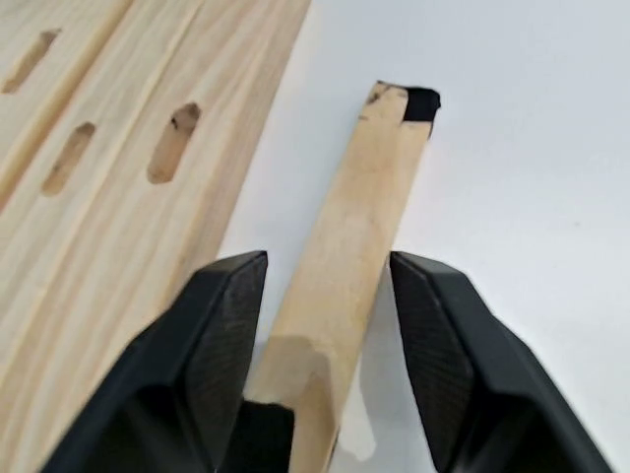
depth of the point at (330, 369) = 8.6 centimeters
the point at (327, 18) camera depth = 14.9 centimeters
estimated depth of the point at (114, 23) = 14.4 centimeters
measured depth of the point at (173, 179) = 10.9 centimeters
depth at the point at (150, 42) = 13.6 centimeters
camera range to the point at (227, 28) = 13.2 centimeters
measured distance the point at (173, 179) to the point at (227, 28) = 7.7 centimeters
